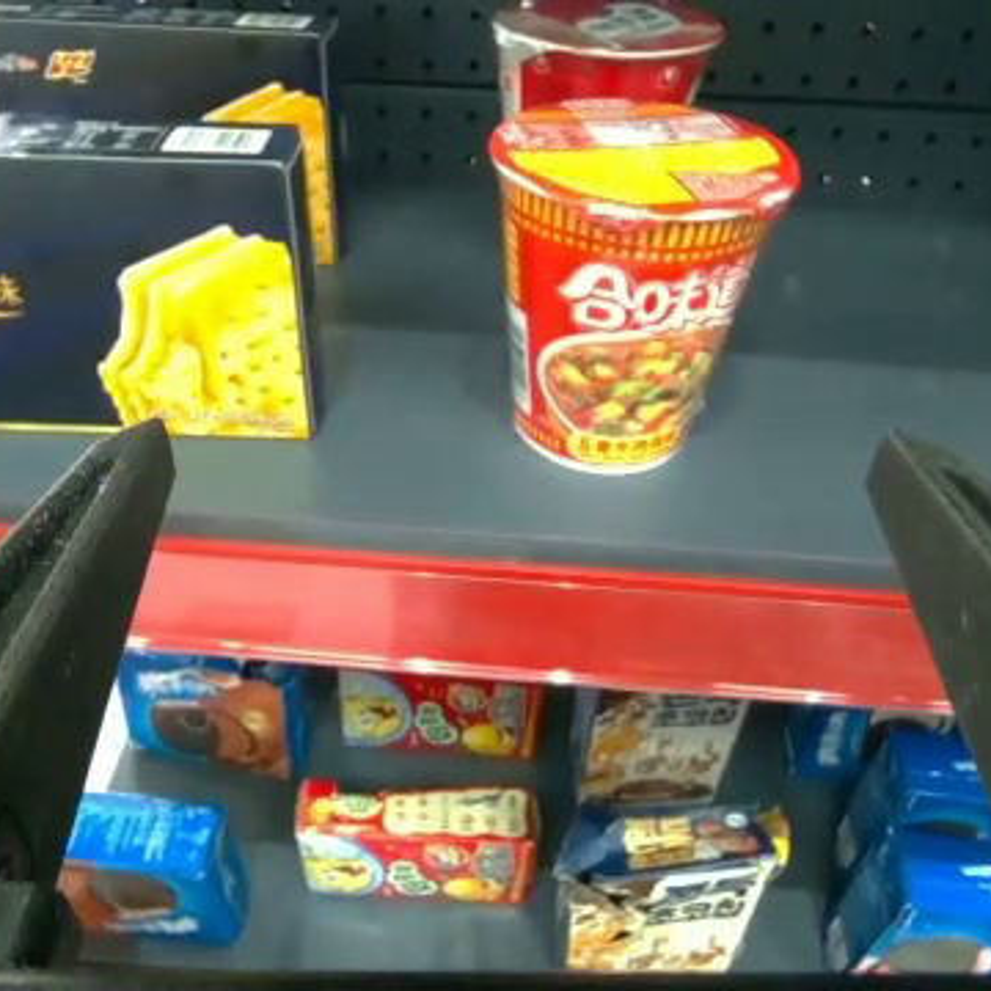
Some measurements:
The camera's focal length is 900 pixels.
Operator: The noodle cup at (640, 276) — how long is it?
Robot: 11.2 cm.
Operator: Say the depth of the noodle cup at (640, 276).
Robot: 25.0 cm.
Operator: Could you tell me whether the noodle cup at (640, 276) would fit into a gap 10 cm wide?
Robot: Yes.
